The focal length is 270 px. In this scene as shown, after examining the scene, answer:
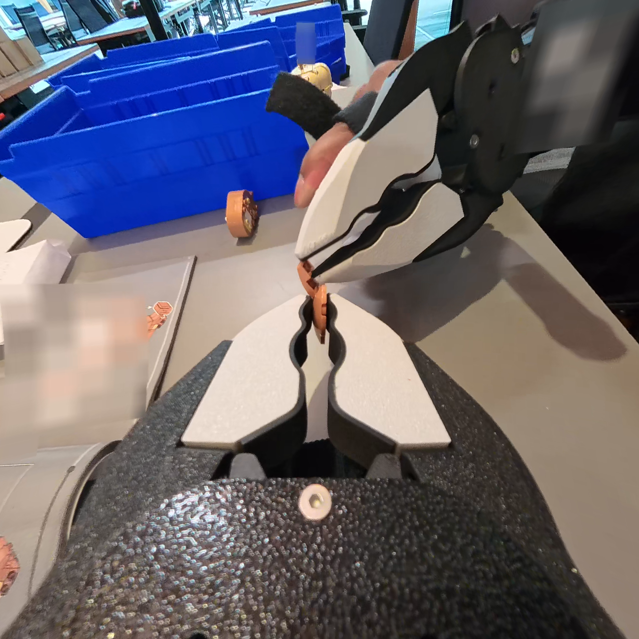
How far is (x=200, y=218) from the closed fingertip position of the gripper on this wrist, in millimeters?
249

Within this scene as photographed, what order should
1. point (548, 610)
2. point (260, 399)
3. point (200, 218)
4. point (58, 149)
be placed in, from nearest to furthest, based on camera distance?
point (548, 610), point (260, 399), point (58, 149), point (200, 218)

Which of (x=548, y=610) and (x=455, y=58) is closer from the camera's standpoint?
(x=548, y=610)

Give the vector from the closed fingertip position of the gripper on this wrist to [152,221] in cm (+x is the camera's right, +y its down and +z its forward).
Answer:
(-19.8, -10.6, 17.7)

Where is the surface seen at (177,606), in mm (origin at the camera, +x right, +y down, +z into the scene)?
(-20, 41, 38)

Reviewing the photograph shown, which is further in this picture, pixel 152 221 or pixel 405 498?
pixel 152 221

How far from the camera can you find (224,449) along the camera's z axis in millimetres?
62

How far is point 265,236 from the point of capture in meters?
0.281

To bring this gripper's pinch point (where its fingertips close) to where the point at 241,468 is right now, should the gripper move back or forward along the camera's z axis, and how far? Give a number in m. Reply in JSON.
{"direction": "back", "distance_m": 0.086}

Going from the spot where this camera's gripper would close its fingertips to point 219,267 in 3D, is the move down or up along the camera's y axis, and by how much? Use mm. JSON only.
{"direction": "up", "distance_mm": 40}

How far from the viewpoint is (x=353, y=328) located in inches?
3.96

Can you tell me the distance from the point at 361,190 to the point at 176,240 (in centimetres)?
25.2

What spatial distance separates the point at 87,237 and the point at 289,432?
38.8 cm

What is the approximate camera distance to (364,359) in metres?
0.087

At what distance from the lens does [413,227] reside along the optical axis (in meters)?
0.139

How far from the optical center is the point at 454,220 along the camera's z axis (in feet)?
0.489

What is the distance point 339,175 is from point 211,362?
0.309 feet

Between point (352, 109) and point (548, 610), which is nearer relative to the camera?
point (548, 610)

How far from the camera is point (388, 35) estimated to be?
75.3cm

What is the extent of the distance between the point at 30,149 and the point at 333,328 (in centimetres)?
32.9

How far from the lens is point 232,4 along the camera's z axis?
13.114 ft

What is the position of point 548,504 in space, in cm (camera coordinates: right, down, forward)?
(11.1, 8.9, 13.0)

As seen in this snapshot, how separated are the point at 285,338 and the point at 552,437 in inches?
6.22

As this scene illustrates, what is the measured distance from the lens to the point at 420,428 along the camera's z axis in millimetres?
66

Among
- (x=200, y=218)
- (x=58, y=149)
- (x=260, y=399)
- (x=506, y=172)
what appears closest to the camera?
(x=260, y=399)

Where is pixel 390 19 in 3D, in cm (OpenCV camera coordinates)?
(19.7, -83.8, 74.8)

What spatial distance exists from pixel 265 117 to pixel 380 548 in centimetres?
30.7
